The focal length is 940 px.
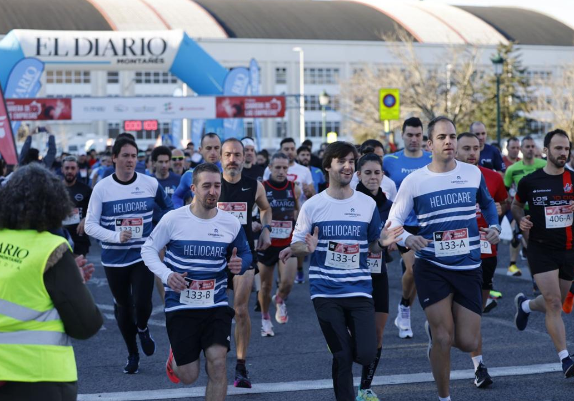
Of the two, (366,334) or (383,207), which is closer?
(366,334)

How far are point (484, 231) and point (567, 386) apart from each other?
4.45ft

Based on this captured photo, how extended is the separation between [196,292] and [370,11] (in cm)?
7212

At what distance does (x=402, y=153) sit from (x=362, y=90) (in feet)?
170

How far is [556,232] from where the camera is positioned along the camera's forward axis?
25.5ft

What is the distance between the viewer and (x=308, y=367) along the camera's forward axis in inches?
318

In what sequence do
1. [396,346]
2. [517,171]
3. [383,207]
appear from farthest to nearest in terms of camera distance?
[517,171]
[396,346]
[383,207]

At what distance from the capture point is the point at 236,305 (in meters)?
7.68

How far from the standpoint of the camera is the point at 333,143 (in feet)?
21.0

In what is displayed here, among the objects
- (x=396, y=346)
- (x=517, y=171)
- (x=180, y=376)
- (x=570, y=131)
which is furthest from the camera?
(x=570, y=131)

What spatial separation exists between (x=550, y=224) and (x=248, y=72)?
21.9 meters

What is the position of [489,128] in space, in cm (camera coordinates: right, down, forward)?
(1271, -453, 5895)

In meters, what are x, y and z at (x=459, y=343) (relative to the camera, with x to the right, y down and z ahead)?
(1.16, 0.96, 6.32)

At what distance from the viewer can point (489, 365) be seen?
313 inches

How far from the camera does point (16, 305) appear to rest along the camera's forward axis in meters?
3.75

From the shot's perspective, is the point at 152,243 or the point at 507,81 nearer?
the point at 152,243

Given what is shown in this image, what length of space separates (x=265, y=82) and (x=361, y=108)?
597 inches

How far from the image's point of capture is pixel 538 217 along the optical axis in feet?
25.8

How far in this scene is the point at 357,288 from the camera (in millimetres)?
6121

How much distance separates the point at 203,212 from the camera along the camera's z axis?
6.19 m

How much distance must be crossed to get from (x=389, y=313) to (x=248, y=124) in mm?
64990

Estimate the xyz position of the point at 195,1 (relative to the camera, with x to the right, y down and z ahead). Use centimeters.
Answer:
(-717, -1556, 7370)

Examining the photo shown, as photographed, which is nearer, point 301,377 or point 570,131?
point 301,377
